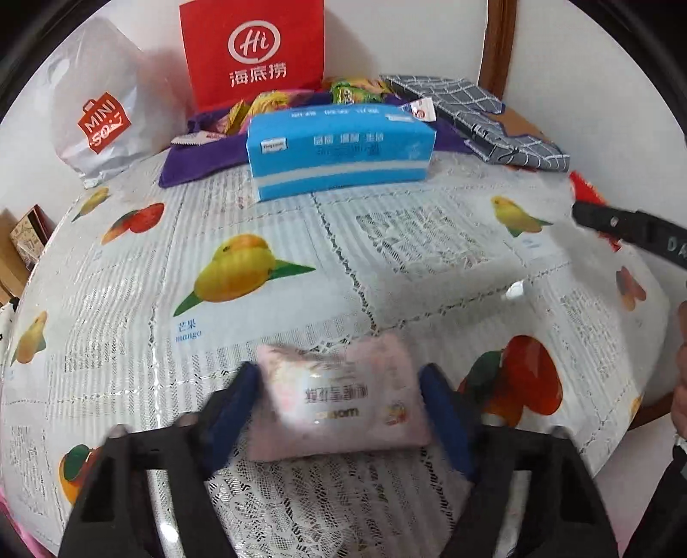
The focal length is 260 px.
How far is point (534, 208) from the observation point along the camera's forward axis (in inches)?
8.46

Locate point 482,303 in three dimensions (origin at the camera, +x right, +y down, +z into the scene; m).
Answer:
(0.086, 0.003, 0.142)

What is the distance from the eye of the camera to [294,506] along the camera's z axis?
0.08 metres

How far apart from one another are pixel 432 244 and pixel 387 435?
0.13 m

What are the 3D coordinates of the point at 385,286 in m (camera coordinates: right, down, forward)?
(0.026, -0.007, 0.147)

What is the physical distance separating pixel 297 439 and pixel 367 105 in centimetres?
27.2

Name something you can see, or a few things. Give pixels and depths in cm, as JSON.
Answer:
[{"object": "blue tissue pack", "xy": [341, 150], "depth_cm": 18.3}, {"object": "fruit-print tablecloth", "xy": [258, 223], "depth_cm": 18.7}]

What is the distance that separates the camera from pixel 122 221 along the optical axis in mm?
205

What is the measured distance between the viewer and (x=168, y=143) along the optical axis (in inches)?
12.89

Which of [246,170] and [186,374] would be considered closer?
[186,374]

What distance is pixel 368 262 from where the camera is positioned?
160mm

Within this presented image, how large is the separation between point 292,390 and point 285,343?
0.03 meters

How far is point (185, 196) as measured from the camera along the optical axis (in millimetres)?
221

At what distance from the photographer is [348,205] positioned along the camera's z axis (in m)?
0.20

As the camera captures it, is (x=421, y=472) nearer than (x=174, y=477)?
No

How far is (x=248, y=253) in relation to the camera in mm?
168

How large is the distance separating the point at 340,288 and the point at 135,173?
39.1 centimetres

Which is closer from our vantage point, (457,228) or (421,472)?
(421,472)
